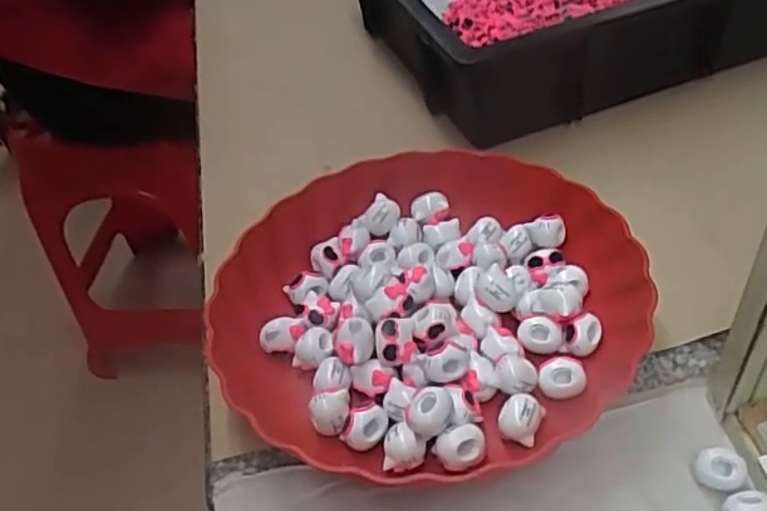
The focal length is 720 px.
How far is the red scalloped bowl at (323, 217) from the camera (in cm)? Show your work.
Edge pixels: (205, 311), (656, 311)
Physical span ≈ 26.8 cm
Span in the image = 656 − 205 = 451 px
Distance = focal length × physical span / span in the image = 720 × 26.8 / 451 = 42.8 cm
